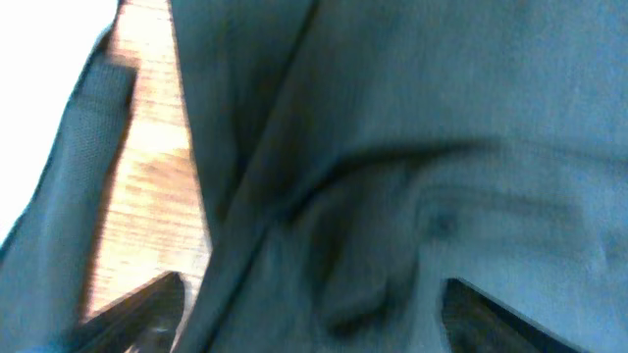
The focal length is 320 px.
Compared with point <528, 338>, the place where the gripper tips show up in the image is higher.
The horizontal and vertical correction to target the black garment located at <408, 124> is 0.035 m right and 0.038 m up.
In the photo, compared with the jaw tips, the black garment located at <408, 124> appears higher.
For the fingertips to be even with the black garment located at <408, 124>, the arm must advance 0.043 m.
